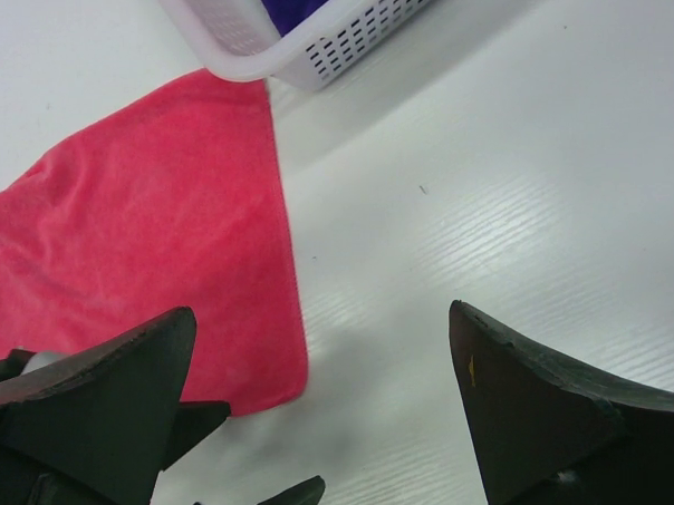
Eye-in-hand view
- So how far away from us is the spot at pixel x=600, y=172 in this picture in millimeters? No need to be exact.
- 278mm
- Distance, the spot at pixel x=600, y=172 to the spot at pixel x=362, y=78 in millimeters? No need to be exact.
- 177mm
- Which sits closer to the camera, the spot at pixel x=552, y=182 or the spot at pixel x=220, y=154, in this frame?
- the spot at pixel x=552, y=182
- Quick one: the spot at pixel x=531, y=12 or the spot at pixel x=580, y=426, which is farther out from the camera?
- the spot at pixel x=531, y=12
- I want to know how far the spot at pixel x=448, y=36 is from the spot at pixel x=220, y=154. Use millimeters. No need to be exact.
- 193mm
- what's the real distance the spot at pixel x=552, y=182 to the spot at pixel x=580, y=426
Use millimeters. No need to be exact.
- 249mm
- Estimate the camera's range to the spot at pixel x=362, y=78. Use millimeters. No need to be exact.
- 332mm
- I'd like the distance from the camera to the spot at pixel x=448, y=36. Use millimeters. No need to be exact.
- 319mm
